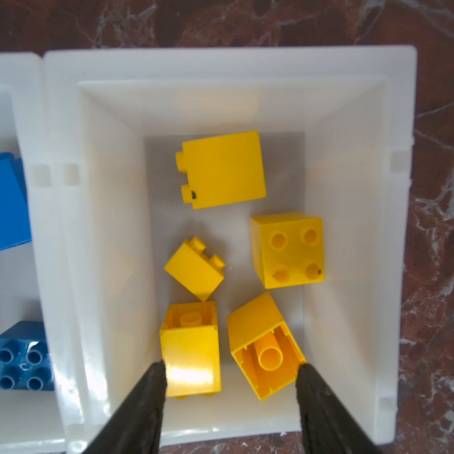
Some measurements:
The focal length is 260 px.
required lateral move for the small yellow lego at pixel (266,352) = right
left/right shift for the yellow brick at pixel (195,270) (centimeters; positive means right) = -1.8
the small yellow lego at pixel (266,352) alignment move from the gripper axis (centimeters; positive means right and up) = (2.2, -3.1)
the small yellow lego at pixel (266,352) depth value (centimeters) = 13.8
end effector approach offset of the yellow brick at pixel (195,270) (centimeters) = 6.4
